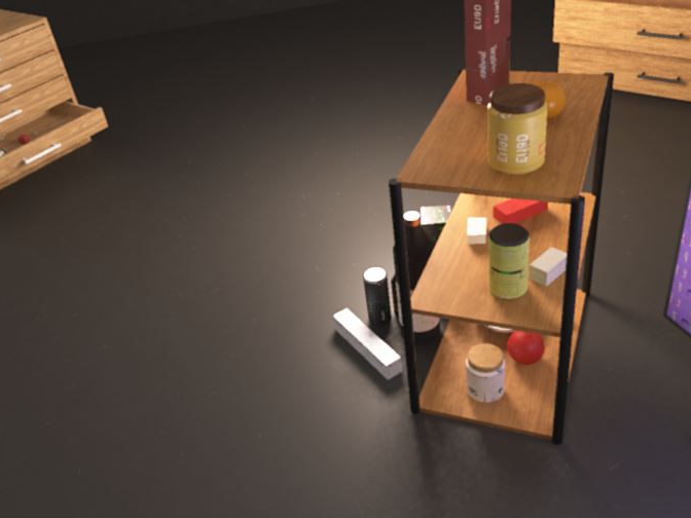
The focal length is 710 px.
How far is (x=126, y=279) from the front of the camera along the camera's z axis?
6.215 feet

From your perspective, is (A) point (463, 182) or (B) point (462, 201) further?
(B) point (462, 201)

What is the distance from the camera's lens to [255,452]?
1.38m

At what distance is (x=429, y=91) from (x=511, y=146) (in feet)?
5.35

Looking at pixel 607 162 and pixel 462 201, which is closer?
pixel 462 201

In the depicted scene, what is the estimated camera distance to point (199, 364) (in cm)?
159.7

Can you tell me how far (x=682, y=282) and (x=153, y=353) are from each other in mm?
1123

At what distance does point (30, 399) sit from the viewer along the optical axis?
157.2cm

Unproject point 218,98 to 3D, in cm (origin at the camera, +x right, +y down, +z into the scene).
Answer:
(-49.8, -63.1, 279.9)

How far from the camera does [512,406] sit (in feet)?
4.53

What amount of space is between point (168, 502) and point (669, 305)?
100.4cm

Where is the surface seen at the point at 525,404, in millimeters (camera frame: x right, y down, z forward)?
(349, 282, 1382)

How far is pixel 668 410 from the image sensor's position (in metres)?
1.34

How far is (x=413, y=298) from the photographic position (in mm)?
1275

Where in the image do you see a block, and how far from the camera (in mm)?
(476,230), 1380 mm

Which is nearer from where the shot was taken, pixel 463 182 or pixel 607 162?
pixel 463 182

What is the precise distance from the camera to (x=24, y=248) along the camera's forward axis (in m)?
2.08

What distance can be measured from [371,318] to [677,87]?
1.38 metres

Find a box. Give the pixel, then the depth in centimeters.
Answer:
(367,343), 152.4 centimeters
